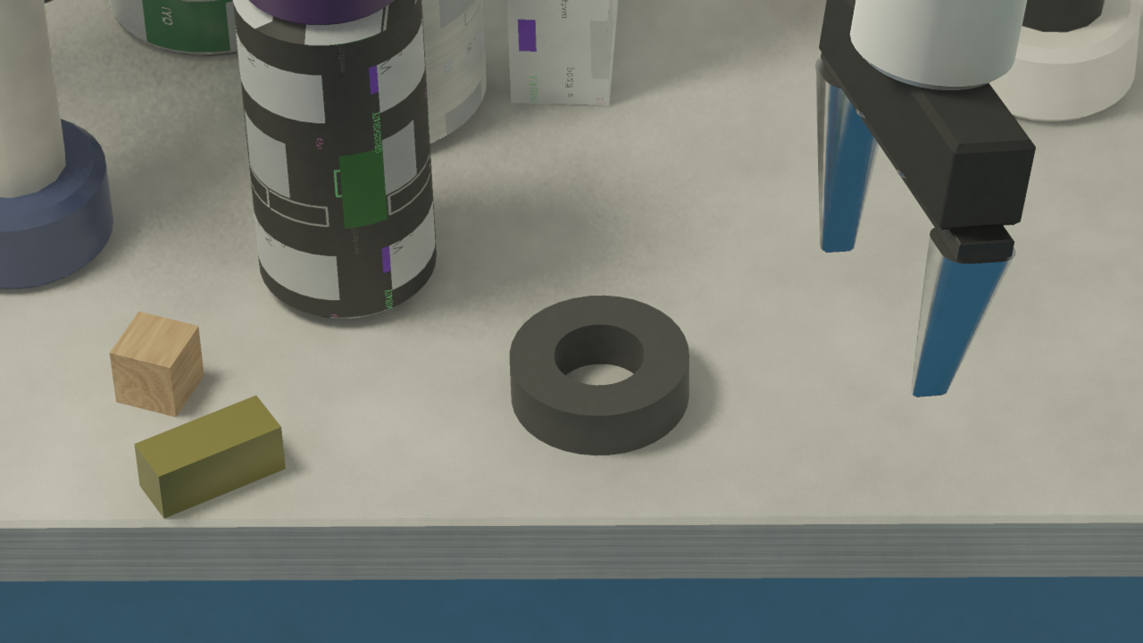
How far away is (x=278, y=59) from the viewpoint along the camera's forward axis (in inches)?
52.07

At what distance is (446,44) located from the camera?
144.6 centimetres

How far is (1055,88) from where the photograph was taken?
1.466 m

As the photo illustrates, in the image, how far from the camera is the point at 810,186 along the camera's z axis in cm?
145.5

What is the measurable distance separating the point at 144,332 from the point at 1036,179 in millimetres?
344

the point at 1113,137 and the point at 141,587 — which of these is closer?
the point at 1113,137

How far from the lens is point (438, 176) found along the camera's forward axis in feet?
4.803

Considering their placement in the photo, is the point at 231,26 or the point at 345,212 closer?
the point at 345,212

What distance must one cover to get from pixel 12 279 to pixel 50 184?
0.124ft

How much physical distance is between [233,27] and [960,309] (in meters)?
0.490

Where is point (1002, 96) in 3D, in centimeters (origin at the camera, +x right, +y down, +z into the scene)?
(16.5, -8.6, 147.6)

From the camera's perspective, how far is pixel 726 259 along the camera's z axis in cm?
142.4

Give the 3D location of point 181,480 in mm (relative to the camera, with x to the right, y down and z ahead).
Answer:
(-134, 55, 1321)

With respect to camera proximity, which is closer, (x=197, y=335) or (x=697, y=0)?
(x=197, y=335)

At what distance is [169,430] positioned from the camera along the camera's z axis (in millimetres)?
1332

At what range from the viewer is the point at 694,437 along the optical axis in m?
1.353

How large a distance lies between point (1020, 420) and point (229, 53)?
364mm
